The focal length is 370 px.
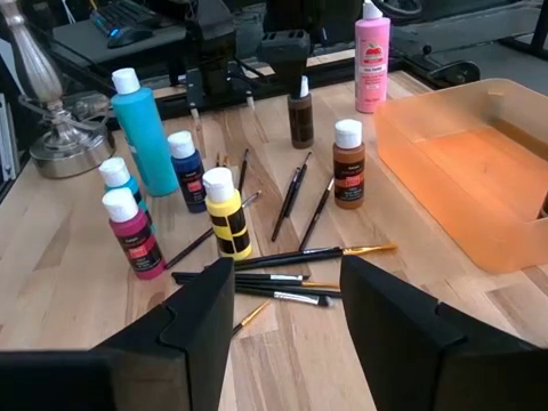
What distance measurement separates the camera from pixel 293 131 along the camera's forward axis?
536 mm

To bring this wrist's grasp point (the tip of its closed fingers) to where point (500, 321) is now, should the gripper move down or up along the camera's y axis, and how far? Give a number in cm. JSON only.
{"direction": "down", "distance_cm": 7.4}

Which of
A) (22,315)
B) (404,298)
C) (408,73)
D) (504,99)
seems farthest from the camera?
(408,73)

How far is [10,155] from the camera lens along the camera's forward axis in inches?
23.48

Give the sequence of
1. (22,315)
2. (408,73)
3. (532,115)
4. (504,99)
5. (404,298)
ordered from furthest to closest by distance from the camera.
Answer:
1. (408,73)
2. (504,99)
3. (532,115)
4. (22,315)
5. (404,298)

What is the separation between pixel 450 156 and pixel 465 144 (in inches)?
1.45

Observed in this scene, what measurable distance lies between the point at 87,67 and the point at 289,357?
0.69 metres

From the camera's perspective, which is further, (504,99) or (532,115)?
(504,99)

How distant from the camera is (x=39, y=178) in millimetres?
579

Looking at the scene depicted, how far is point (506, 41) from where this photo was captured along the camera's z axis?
3082 mm

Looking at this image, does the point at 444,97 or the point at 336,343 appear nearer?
the point at 336,343

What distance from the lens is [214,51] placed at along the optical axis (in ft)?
2.12

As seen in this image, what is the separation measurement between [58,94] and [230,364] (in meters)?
0.47

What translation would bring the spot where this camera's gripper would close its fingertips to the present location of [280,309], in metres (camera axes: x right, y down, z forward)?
(-0.001, 0.075, 0.224)

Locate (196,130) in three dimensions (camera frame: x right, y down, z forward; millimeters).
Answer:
(-135, -131, 642)

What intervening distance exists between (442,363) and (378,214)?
370 mm

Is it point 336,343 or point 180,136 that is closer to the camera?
point 336,343

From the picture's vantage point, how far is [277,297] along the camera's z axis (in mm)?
342

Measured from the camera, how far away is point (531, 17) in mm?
3401

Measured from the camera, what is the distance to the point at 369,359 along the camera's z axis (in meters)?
0.09

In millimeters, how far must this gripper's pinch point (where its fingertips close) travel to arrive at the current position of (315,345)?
217

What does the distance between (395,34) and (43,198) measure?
145.02 inches

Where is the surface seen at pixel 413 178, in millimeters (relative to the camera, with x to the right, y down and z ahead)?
(157, -30, 422)

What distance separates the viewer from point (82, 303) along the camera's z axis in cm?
36.6

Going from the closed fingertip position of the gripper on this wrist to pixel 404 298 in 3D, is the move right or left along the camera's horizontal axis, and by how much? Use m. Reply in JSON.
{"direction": "right", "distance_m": 0.021}

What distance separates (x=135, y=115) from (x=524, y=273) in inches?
16.73

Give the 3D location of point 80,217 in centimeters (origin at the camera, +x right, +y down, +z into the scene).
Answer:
(-25.8, 1.6, 48.2)
